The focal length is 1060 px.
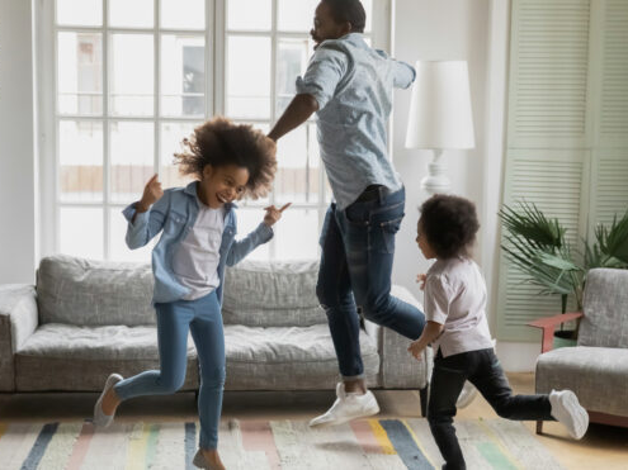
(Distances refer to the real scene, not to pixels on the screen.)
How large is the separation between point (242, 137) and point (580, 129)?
110 inches

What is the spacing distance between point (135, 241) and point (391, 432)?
1773mm

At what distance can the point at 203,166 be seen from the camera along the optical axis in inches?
129

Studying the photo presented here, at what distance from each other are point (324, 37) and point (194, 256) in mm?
795

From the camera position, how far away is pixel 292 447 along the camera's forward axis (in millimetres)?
4300

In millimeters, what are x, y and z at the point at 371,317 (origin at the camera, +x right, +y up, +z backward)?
(184, -266, -3431)

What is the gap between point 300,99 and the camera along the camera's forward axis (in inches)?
117

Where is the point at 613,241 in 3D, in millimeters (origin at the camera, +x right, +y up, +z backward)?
(1440, -31, -5129)

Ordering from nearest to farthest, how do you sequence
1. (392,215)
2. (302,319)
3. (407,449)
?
(392,215) < (407,449) < (302,319)

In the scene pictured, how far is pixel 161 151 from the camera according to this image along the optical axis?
217 inches

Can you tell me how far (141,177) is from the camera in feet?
18.2

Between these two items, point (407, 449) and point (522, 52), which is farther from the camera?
point (522, 52)

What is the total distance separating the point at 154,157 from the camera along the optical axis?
5.51 m

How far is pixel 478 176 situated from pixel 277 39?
1.27 metres

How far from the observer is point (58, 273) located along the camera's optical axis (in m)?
5.06

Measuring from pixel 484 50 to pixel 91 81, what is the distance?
2.03 meters

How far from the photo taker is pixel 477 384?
346 centimetres

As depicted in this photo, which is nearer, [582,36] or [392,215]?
[392,215]

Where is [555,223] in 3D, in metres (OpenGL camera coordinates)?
(1.21, 0.06, -5.33)

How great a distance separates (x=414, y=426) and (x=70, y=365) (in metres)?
1.51

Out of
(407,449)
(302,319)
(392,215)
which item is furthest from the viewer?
(302,319)

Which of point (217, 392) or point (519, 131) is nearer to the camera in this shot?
point (217, 392)

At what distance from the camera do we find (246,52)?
18.0 feet
